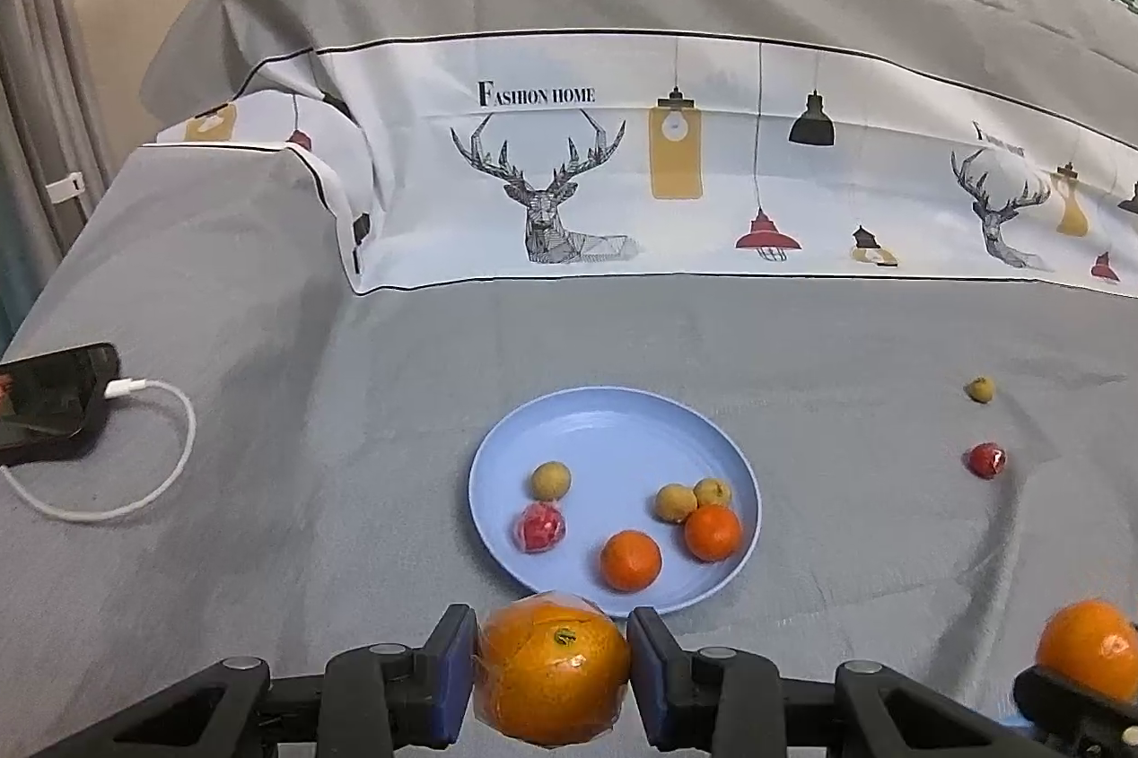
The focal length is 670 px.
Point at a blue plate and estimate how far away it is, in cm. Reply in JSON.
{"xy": [603, 422], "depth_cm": 52.0}
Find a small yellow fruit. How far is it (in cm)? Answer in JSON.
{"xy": [980, 388], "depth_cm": 56.8}
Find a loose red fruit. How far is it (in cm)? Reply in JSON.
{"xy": [984, 460], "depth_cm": 50.2}
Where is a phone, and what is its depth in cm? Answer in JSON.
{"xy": [6, 411], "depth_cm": 27.0}
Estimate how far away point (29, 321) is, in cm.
35.3
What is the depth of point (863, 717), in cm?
7.8
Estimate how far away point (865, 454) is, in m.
0.520
